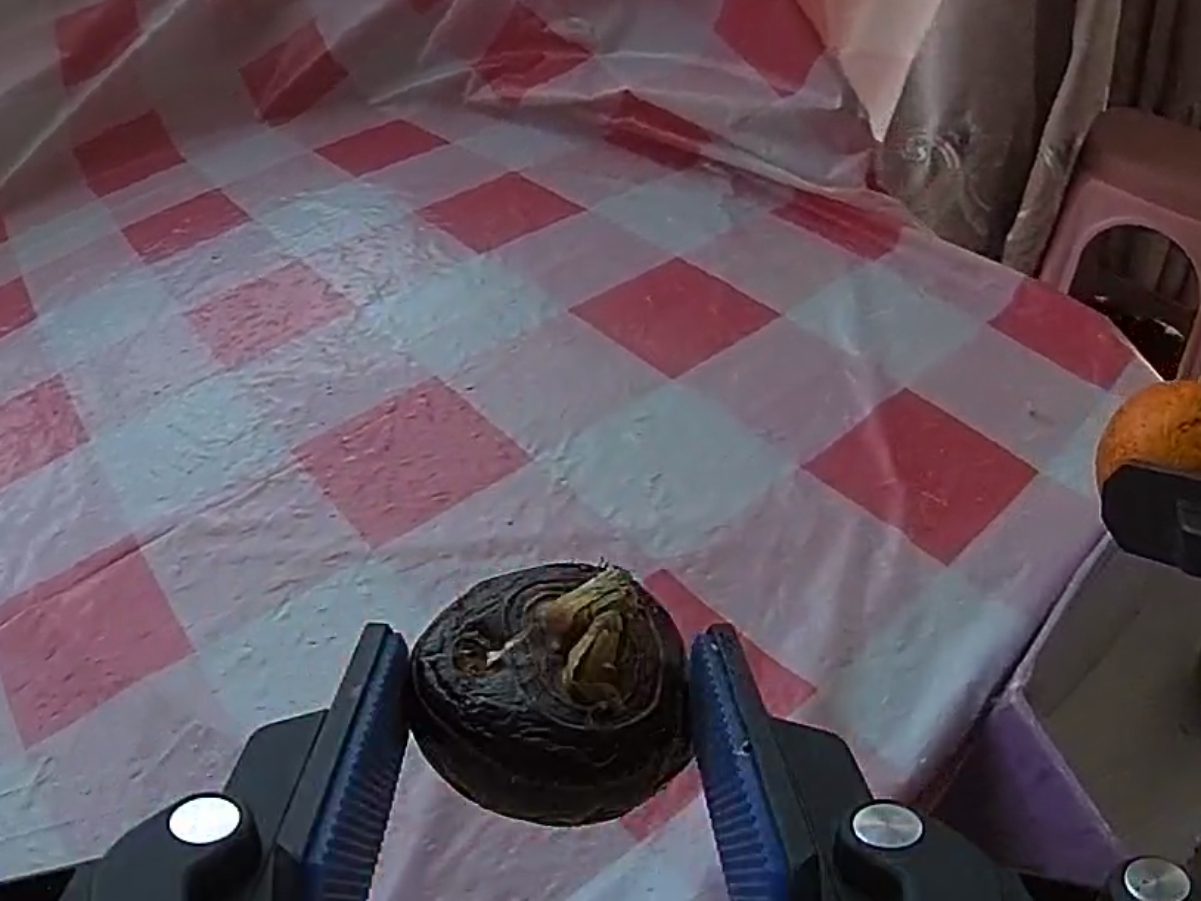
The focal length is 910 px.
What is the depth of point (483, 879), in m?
0.174
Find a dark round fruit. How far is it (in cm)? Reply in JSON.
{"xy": [503, 730], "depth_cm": 11.0}
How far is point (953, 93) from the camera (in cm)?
98.7
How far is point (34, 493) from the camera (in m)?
0.271
